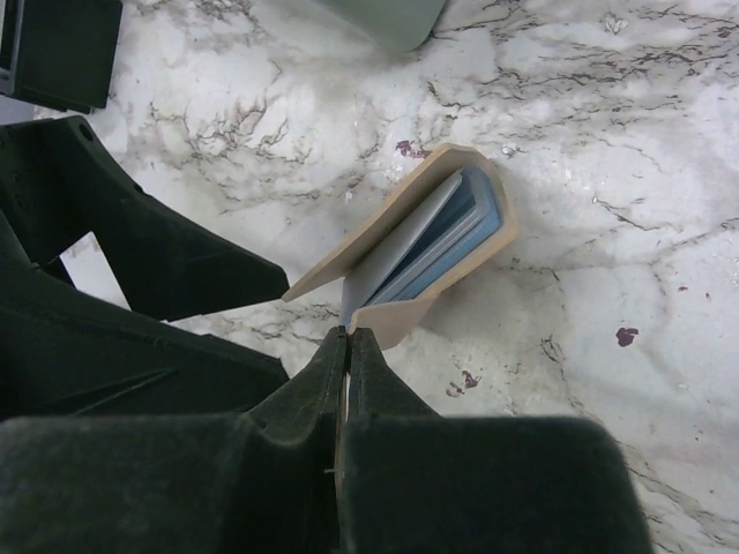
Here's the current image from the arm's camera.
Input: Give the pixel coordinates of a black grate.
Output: not in view
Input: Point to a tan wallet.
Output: x=465, y=263
